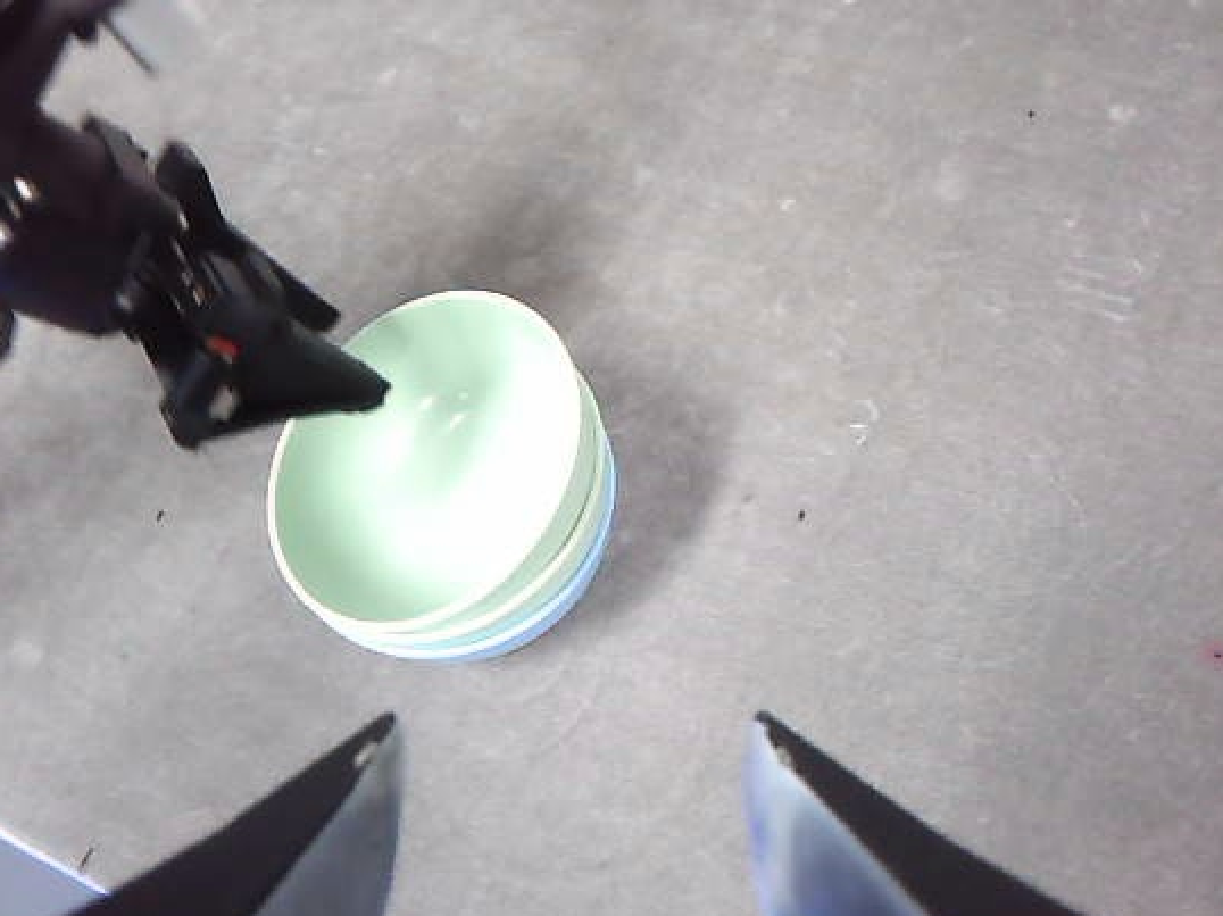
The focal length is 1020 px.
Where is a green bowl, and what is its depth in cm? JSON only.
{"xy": [410, 505], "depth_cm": 43.6}
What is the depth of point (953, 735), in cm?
38.1
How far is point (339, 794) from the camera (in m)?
0.103
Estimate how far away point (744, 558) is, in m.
0.425
